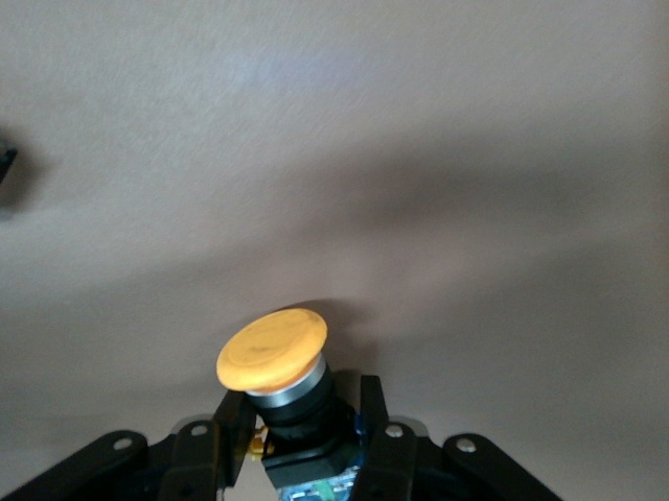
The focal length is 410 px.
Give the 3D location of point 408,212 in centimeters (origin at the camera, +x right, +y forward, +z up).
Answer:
(2.6, 14.6, 1.4)

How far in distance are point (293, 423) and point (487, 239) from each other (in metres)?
0.09

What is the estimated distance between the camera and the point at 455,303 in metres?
0.16

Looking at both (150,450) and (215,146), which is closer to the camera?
(150,450)

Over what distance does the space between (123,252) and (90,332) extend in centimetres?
4.1

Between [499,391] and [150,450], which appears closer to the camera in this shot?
[150,450]

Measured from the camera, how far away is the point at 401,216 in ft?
0.48

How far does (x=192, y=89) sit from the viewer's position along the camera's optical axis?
0.452 ft

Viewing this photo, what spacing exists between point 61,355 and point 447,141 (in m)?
0.18

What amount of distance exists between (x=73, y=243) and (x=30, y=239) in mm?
17

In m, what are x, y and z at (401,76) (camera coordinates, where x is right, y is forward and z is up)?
(0.021, 0.133, 0.058)

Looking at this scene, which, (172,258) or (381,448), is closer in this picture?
(381,448)

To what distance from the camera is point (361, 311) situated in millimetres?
159

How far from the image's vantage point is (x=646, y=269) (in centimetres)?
14.7

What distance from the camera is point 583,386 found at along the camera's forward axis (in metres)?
0.16

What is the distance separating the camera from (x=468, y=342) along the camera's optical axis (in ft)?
0.53

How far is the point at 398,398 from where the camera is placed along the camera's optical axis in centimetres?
16.9

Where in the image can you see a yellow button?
(274, 350)
